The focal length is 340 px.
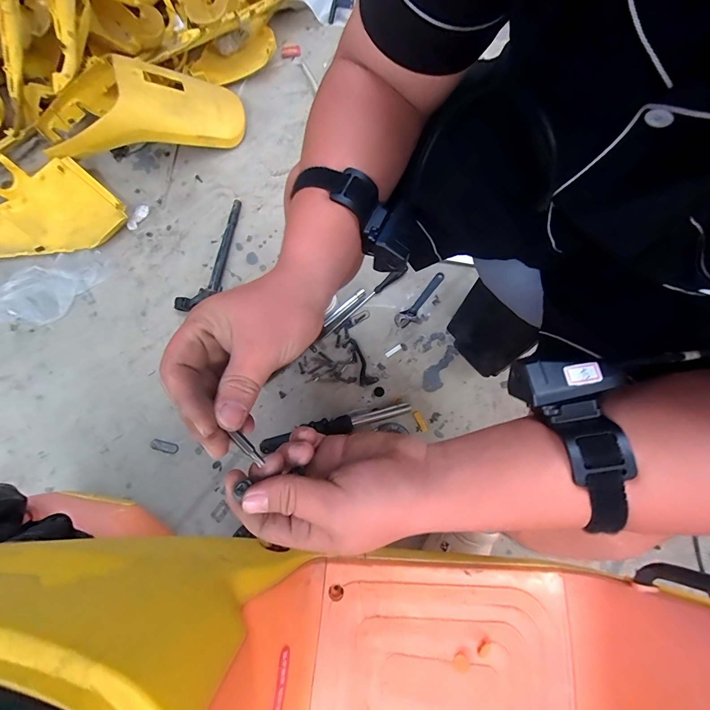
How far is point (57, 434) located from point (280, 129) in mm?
1072

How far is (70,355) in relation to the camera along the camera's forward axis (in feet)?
2.975

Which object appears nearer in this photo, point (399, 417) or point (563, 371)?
point (563, 371)

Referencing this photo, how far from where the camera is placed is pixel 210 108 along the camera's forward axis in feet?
3.536

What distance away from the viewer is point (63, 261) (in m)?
0.979

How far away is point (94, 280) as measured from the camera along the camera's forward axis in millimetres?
966

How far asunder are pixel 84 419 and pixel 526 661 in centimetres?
101.8

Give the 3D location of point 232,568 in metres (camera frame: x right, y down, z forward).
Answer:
(-0.142, 0.247, 0.392)

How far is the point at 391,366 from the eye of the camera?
2.821 feet

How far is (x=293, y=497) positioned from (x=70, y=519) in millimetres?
534

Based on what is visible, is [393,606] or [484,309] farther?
[484,309]

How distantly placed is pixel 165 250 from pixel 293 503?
3.363ft

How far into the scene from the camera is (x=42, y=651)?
0.632 ft

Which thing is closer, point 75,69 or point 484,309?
point 484,309

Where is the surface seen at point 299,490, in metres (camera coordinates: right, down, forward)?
(-0.033, 0.082, 0.205)

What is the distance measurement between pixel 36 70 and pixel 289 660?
1.875m

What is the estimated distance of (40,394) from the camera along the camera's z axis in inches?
34.47

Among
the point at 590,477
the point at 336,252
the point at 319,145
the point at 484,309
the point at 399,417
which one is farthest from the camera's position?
the point at 399,417

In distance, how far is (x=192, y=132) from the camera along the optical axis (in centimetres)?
102.2

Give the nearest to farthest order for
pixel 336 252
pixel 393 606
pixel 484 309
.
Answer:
1. pixel 336 252
2. pixel 393 606
3. pixel 484 309

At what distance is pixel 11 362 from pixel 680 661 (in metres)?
1.406

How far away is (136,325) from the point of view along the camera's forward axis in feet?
3.025

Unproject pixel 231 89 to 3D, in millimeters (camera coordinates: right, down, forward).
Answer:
(-424, -909, 1159)
